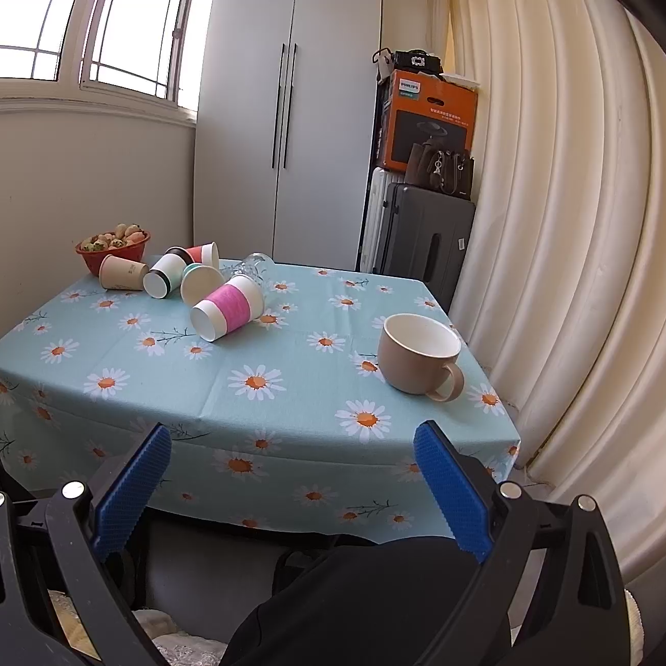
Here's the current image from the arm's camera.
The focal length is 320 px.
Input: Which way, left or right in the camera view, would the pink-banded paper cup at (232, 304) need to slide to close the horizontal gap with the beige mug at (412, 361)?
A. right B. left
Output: A.
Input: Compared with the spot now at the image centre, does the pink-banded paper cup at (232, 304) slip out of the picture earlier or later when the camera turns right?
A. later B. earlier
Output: B.
